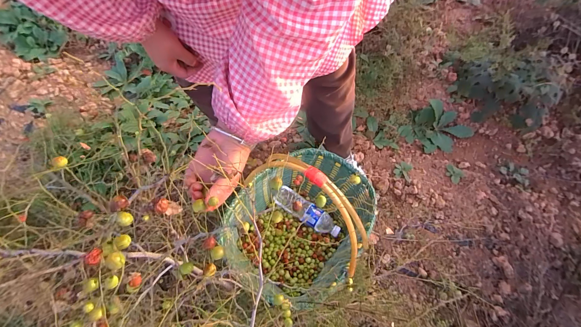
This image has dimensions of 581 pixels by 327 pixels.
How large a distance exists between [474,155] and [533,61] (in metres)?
0.368

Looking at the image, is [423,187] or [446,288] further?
[423,187]

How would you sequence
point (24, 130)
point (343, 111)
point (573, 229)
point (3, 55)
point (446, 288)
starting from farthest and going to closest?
1. point (3, 55)
2. point (24, 130)
3. point (573, 229)
4. point (446, 288)
5. point (343, 111)

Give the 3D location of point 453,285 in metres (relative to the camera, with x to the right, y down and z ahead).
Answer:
(0.490, 0.366, 0.785)

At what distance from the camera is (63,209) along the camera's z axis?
0.897 meters

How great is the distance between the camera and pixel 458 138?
3.513 feet

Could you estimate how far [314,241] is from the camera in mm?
793

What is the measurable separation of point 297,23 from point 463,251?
2.974 feet

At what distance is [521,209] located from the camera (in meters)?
0.902

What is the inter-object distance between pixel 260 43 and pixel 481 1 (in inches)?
68.21

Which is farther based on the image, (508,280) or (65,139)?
(65,139)

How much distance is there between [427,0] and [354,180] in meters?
1.160

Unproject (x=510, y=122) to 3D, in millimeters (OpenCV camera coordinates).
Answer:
(882, -165, 1047)

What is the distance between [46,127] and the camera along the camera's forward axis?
1.076 meters

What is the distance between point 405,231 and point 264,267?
1.600 ft

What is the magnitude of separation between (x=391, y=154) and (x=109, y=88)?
123.7cm

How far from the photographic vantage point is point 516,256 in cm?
83.0

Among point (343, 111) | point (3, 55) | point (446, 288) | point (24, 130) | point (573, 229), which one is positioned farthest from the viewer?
point (3, 55)

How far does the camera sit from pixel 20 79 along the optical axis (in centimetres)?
120.0

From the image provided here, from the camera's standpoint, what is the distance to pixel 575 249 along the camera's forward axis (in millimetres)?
818

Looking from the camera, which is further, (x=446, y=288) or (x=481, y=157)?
(x=481, y=157)

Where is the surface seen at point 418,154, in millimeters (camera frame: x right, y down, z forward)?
(509, -36, 1041)

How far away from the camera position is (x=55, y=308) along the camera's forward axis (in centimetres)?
86.0
